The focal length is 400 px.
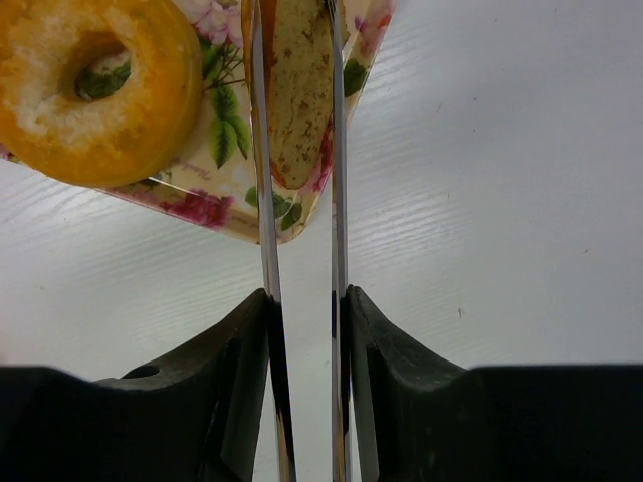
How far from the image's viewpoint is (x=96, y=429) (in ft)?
0.143

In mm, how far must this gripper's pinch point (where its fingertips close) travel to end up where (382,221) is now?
92

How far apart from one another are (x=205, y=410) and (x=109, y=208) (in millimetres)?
179

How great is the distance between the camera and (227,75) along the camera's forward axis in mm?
194

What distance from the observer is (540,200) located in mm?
229

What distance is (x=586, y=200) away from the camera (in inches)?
9.10

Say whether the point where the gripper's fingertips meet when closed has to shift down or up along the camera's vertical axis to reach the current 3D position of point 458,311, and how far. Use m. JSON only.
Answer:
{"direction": "down", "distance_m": 0.023}

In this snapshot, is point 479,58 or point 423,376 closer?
point 423,376

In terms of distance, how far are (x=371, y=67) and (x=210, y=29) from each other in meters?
0.080

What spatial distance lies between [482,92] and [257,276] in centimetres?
15.9

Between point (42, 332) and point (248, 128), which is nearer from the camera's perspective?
point (248, 128)

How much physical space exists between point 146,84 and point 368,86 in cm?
10.6

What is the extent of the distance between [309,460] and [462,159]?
0.227 m

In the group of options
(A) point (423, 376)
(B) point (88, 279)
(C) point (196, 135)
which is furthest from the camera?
(B) point (88, 279)

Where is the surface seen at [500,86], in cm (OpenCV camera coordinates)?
(9.4, -8.3, 20.8)

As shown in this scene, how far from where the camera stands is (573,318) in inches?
10.10

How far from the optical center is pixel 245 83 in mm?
196

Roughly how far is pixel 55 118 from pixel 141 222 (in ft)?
0.225

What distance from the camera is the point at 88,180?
0.572 ft

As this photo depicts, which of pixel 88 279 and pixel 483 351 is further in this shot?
pixel 483 351

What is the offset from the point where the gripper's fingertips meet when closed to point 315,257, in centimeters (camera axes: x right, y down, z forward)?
(0.1, -1.1, 8.2)

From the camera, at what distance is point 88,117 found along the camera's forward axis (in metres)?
0.164

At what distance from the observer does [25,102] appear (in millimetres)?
160

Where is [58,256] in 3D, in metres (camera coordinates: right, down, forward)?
(-0.149, 0.007, 0.221)

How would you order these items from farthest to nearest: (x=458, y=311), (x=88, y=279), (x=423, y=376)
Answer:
1. (x=458, y=311)
2. (x=88, y=279)
3. (x=423, y=376)

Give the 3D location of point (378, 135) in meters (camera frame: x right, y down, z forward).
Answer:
(0.029, -0.058, 0.211)

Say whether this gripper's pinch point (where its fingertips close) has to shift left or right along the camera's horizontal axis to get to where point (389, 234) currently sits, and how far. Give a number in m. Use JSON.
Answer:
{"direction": "right", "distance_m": 0.043}
